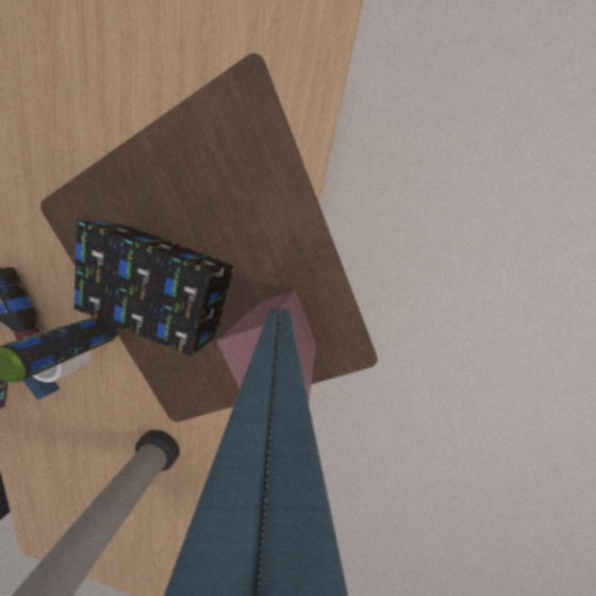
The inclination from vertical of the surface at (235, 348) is 90°.
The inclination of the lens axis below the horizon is 74°.
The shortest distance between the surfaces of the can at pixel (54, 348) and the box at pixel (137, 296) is 0.044 metres.
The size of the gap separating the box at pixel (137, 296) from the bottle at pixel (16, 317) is 0.181 metres.
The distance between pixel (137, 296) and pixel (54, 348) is 0.149 metres.
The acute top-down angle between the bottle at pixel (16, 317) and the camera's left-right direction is 79°.
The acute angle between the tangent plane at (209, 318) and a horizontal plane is 90°.
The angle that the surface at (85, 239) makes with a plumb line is 90°.
